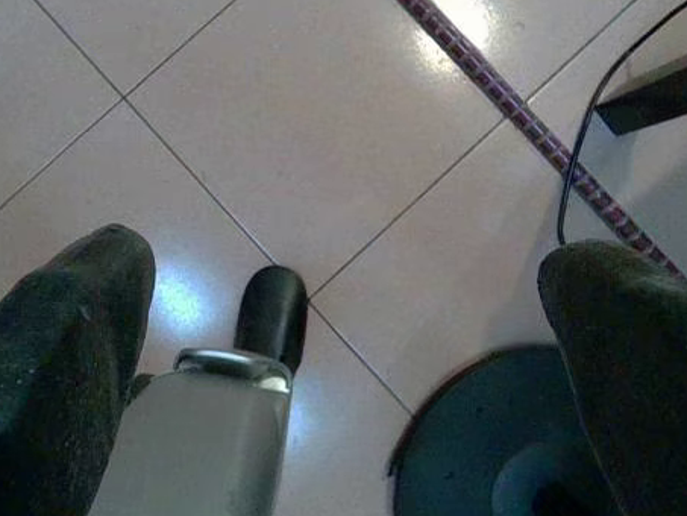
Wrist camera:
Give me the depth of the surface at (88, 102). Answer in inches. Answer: 25.0 in.
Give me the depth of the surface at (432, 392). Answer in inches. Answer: 26.2 in.
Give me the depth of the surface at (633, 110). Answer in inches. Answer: 24.6 in.
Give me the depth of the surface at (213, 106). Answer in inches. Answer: 25.4 in.
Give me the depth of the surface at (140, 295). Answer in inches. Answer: 3.6 in.
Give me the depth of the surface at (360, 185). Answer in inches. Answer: 25.9 in.
